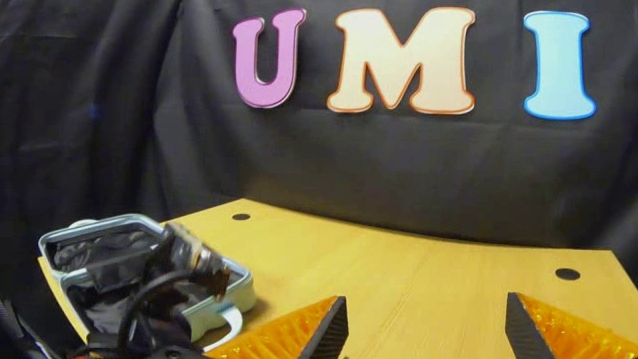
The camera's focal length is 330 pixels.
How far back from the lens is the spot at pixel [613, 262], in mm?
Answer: about 451mm
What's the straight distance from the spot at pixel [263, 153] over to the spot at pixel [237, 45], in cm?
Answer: about 39.1cm
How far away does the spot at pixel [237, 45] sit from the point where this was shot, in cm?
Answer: about 90.7cm
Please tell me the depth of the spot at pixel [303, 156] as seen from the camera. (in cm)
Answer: about 86.4cm
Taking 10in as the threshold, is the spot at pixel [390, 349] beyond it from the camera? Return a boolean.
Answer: true
